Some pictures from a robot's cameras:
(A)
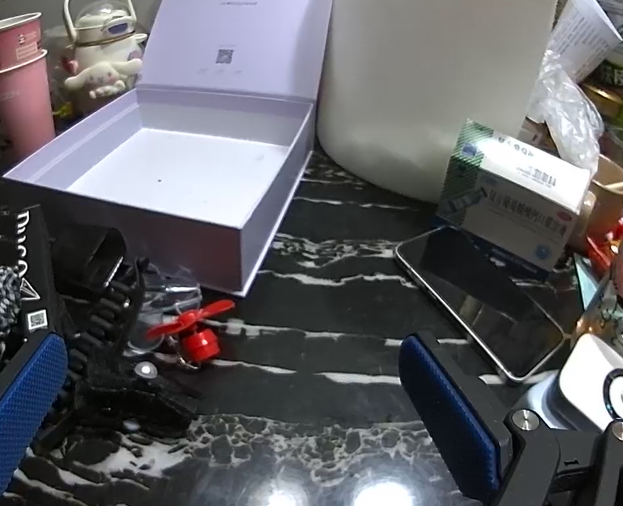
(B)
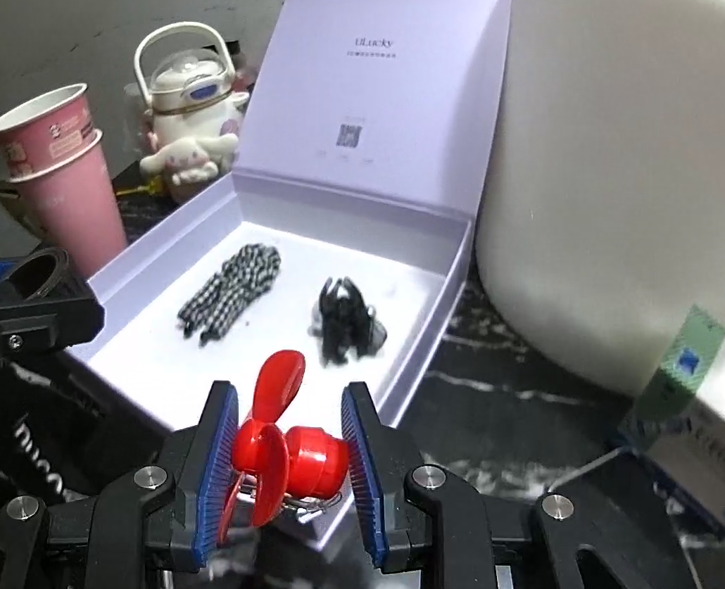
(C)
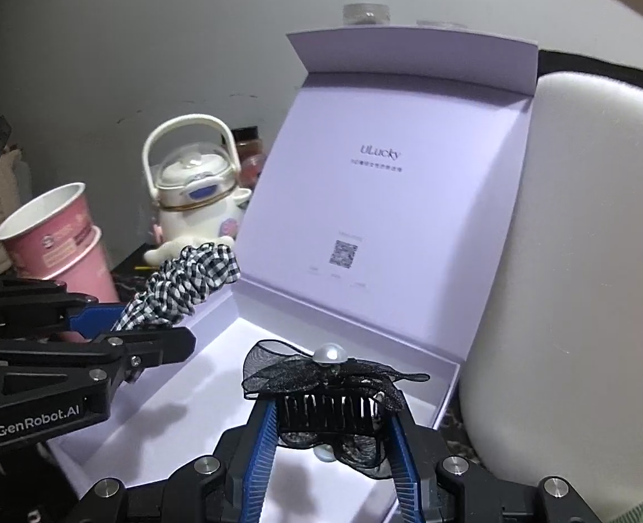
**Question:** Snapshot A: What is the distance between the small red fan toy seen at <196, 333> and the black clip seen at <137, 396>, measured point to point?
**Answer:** 0.056 m

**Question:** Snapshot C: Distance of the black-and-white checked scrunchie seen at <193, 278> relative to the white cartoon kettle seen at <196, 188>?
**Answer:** 0.144 m

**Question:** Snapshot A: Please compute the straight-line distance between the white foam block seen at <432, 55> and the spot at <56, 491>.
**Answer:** 0.403 m

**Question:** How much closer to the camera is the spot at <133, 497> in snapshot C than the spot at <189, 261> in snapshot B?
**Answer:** 0.297 m

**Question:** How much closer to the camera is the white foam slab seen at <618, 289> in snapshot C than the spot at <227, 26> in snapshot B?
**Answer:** 0.410 m

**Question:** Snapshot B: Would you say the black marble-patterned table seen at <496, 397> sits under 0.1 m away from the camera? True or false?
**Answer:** False

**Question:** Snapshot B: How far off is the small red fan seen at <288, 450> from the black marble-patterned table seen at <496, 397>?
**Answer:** 0.193 m

